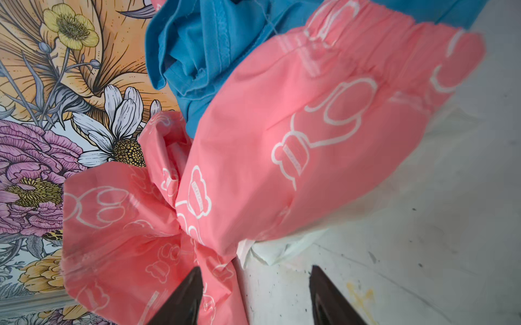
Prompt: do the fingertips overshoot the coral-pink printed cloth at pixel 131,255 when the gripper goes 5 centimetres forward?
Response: no

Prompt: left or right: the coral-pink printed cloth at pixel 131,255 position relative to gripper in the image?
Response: left

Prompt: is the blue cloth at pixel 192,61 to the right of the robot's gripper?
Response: no

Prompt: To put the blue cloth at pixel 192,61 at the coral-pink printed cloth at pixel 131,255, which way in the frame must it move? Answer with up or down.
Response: down

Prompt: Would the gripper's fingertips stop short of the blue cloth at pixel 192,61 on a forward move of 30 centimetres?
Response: no

